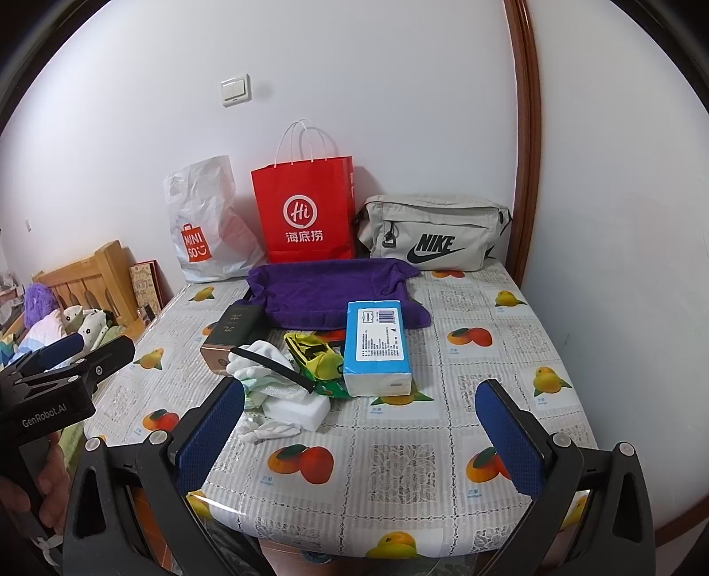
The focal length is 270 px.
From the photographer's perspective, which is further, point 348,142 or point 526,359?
point 348,142

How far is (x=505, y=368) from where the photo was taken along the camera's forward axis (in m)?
0.393

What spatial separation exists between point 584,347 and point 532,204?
1.384 feet

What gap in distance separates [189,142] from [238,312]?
24.00 inches

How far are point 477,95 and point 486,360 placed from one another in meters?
0.674

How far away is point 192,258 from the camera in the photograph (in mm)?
616

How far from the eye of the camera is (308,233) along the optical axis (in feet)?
2.140

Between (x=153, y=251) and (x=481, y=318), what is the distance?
43.56 inches

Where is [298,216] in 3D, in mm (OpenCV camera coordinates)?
(-149, -207, 628)

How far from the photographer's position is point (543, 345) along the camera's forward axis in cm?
42.4

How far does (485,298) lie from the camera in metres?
0.556

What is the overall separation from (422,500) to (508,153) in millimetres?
825

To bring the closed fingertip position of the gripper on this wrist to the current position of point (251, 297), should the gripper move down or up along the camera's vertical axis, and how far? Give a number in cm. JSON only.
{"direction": "up", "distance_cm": 4.5}

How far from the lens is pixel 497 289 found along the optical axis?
580 mm

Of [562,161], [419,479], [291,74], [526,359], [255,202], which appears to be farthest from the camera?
[255,202]

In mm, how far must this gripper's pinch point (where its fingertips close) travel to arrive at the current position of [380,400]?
261

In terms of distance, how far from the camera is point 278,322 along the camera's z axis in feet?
1.615

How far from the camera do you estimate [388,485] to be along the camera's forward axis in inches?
10.42

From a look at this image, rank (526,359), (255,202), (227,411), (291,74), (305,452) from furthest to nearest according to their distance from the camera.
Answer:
(255,202) > (291,74) > (526,359) > (305,452) > (227,411)

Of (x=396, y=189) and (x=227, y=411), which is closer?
(x=227, y=411)

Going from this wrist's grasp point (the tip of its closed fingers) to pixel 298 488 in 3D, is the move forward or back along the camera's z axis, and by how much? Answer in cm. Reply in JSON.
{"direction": "forward", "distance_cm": 13.1}

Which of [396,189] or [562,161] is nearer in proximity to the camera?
[562,161]

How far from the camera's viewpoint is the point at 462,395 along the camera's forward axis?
36.3cm

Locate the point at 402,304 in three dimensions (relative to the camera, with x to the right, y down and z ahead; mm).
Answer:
(77, 5, 492)

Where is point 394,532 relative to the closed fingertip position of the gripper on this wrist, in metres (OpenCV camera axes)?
(0.035, 0.211, 0.084)

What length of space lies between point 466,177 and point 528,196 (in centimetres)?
19.4

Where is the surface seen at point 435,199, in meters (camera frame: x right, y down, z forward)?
(0.186, -0.252, 0.624)
